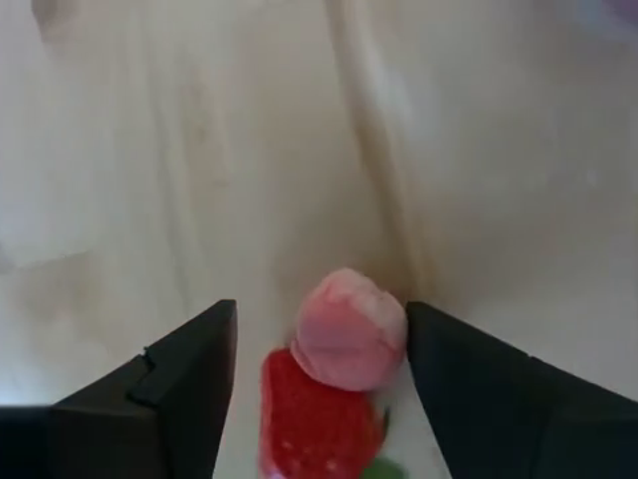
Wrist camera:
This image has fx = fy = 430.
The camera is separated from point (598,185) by 4.5 in.
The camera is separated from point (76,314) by 4.9 in.
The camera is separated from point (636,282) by 4.7 in.
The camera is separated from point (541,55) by 4.3 in.
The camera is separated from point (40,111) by 4.5 in.
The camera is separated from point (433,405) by 3.6 in.
